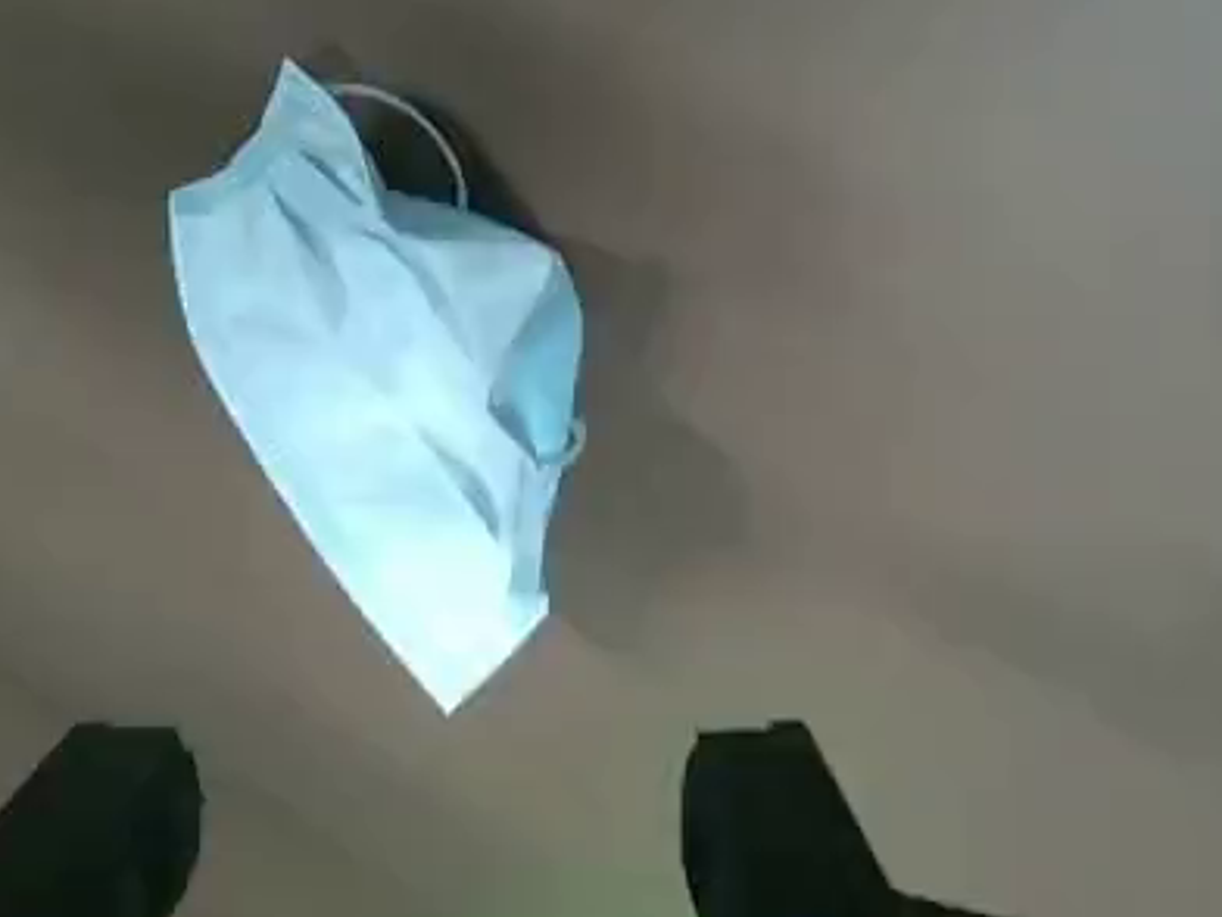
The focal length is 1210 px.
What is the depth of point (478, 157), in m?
0.31
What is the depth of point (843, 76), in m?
0.27
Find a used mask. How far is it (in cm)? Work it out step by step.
Position in the image: (391, 335)
Endpoints: (239, 150), (544, 542)
Apparent size = √((544 − 239)² + (542 − 150)²) = 497 px
Physical size ≈ 12.9 cm
Depth = focal length × physical size / apparent size = 1210 × 12.9 / 497 = 31.4 cm
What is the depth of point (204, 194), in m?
0.33
